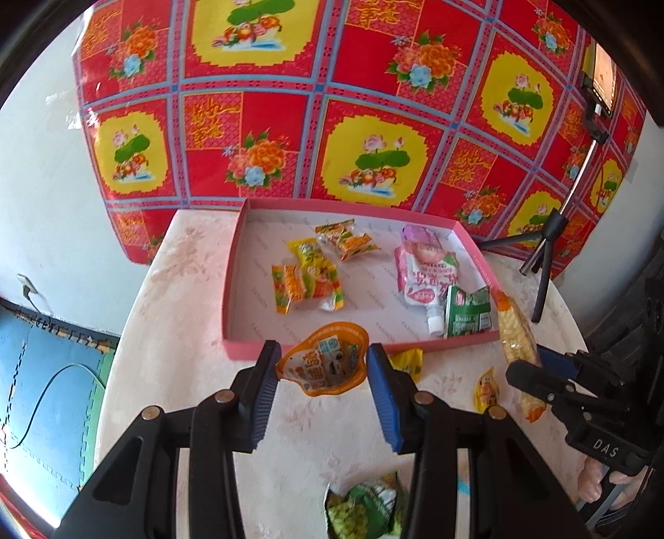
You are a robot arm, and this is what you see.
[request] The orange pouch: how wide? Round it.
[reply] 4 cm.
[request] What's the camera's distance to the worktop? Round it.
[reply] 17 cm.
